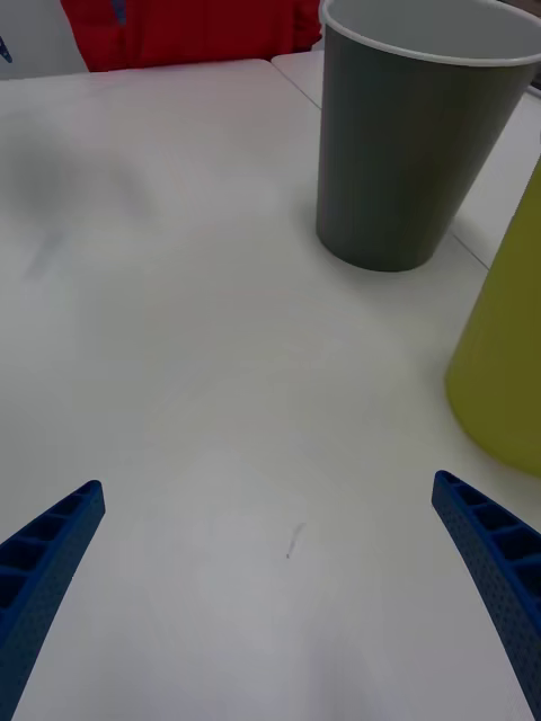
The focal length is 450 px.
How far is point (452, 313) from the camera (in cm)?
48.6
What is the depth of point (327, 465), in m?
0.366
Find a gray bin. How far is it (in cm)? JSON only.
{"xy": [406, 116], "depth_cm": 37.4}
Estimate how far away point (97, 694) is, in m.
0.261
